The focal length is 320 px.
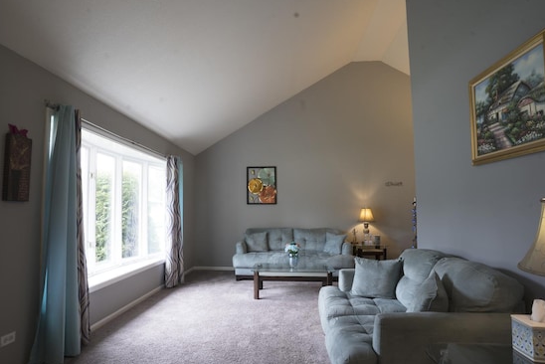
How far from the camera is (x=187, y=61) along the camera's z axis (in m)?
3.40

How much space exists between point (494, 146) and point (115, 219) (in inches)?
162

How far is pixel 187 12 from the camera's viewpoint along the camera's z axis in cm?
276

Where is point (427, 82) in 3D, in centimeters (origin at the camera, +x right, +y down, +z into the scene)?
(150, -97, 321)

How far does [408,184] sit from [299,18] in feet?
12.6

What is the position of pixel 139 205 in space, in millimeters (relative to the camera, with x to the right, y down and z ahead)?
(-2021, 357, 4801)

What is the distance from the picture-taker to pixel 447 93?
285cm

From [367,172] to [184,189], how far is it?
11.5 feet

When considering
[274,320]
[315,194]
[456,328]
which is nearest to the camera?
[456,328]

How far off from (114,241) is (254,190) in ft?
9.42

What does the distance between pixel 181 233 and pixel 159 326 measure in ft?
7.04

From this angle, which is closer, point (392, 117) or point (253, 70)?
point (253, 70)

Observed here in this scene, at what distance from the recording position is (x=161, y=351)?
2.69m

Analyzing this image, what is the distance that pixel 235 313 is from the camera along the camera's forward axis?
3697mm

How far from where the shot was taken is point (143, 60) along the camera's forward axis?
3.05 meters

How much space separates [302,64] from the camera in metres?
5.10

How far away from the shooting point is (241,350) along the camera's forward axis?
8.93 ft

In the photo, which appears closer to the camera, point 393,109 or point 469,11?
point 469,11

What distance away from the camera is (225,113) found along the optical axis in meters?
5.34

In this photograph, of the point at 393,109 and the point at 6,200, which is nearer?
the point at 6,200

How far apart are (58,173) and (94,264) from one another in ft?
5.15

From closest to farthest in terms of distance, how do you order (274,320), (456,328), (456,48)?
(456,328) < (456,48) < (274,320)

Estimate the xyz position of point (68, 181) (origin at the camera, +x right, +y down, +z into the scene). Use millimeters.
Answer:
(-1690, -3, 2596)
